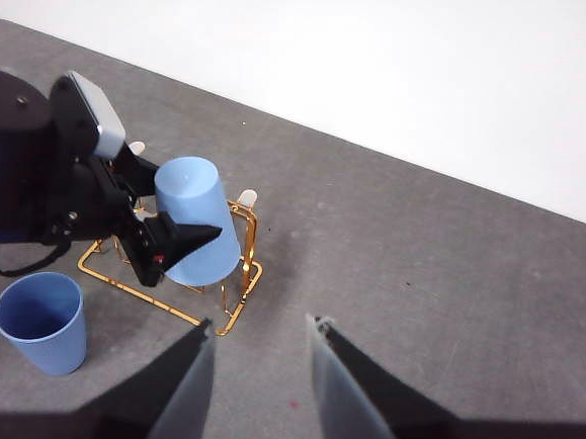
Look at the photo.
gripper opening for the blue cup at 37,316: 108mm
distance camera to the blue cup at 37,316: 518mm
